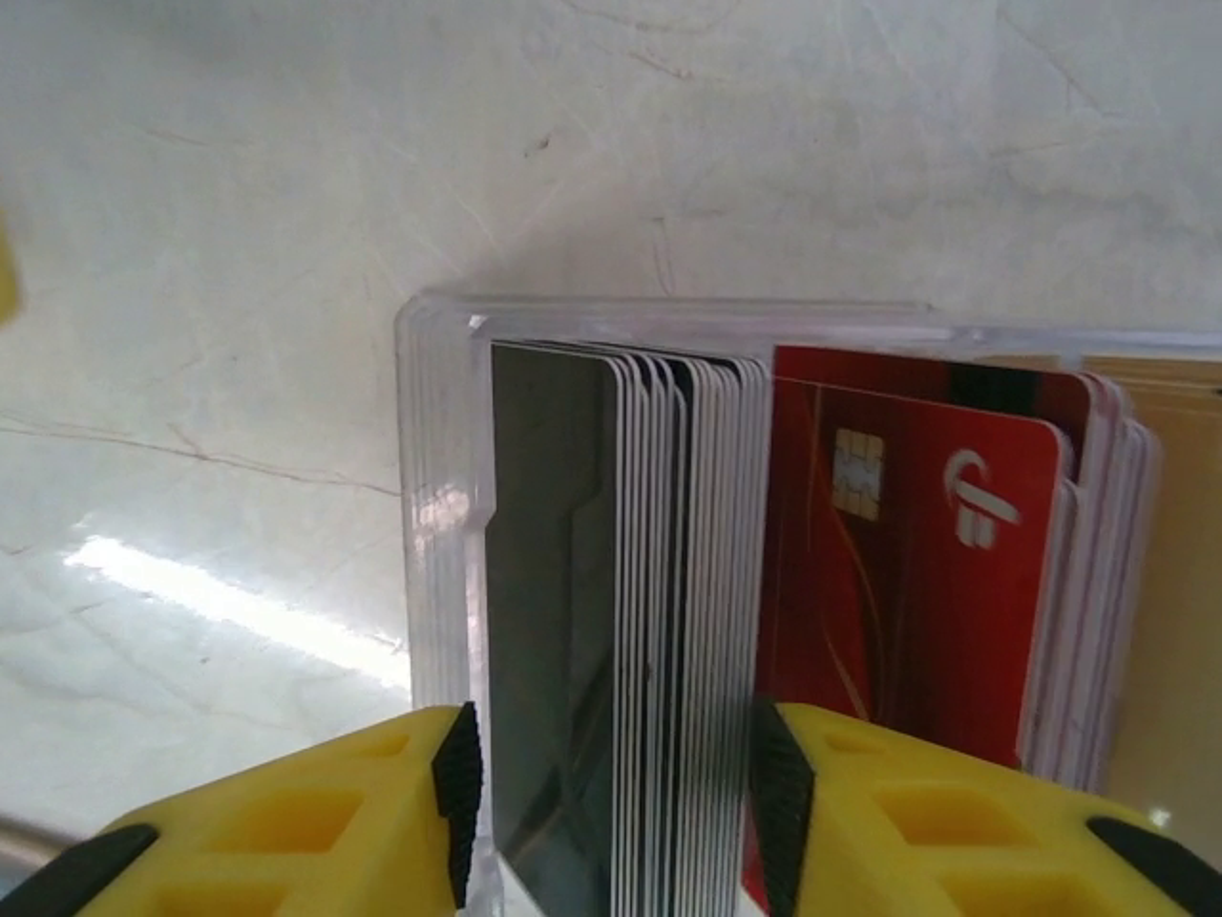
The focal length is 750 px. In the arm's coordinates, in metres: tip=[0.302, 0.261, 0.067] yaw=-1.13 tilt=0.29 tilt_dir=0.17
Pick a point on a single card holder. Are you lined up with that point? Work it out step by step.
Single card holder: pixel (669, 316)
Spot straight below the gripper: (613, 744)
Offset right in the image ≈ 0.015 m
Offset up in the image ≈ 0.053 m
Image right, in the arm's axes = (cos(yaw), sin(yaw)) = (cos(-1.13), sin(-1.13)) = (0.427, -0.904)
Image up, in the arm's axes = (-sin(yaw), cos(yaw)) = (0.904, 0.427)
Move = offset right * image right + offset up * image up = 0.015 * (0.427, -0.904) + 0.053 * (0.904, 0.427) = (0.054, 0.009) m
New position = tip + move = (0.302, 0.261) + (0.054, 0.009) = (0.356, 0.270) m
Length of the move = sqrt(0.054^2 + 0.009^2) = 0.055 m
Lined up (within 0.02 m)? 0.055 >= 0.02, so no
